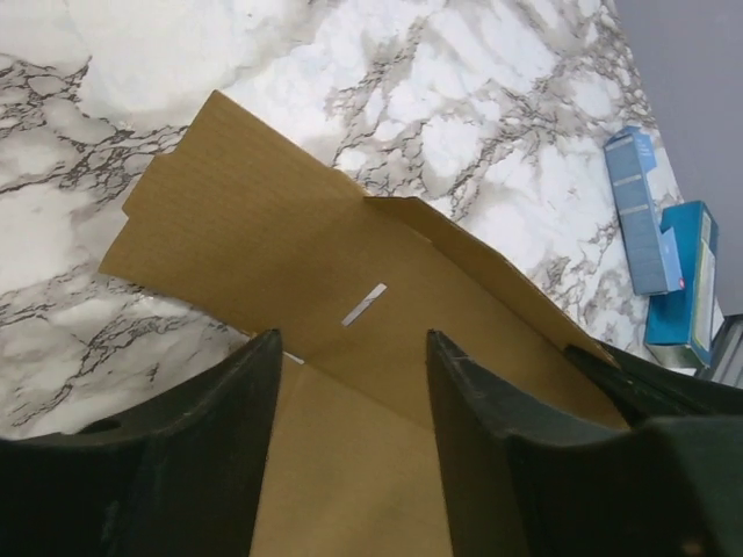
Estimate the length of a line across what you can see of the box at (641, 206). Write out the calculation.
Actual size ≈ 16.6 cm
Opposite edges: (625, 128), (660, 292)
Size in the image = √((660 − 625)² + (292 − 128)²) = 168 px
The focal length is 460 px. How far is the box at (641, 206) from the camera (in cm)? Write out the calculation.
Distance = focal length × actual size / size in the image = 460 × 16.6 / 168 = 45.5 cm
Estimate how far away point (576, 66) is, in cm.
45.7
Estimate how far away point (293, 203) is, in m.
0.179
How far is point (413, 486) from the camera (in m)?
0.260
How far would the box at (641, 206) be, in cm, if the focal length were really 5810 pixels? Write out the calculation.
Distance = focal length × actual size / size in the image = 5810 × 16.6 / 168 = 574.1 cm
